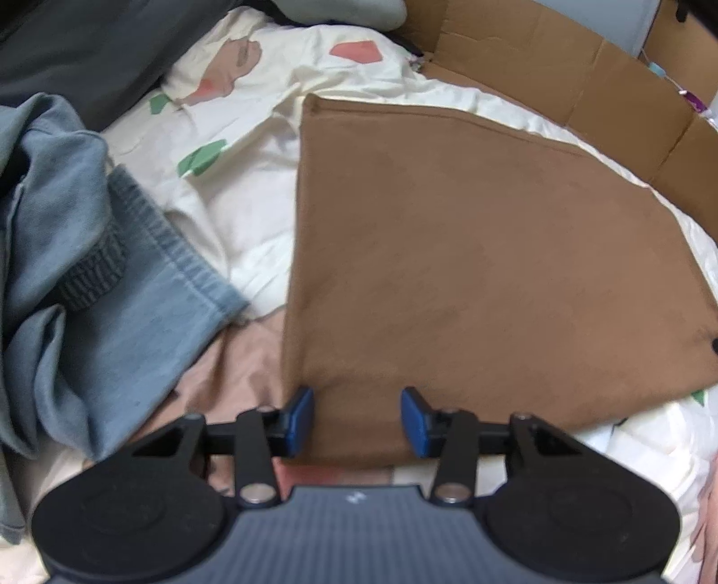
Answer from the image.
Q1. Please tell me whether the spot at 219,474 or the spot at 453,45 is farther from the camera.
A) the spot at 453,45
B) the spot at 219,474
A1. A

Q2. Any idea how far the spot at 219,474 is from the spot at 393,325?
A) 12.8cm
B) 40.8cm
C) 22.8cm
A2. A

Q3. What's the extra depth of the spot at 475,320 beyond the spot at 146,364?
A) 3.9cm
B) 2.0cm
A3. A

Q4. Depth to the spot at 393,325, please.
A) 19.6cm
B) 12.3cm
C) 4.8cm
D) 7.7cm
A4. A

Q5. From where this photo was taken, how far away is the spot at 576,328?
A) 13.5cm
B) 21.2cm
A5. B

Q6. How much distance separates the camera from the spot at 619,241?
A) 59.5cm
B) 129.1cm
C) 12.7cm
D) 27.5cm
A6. D

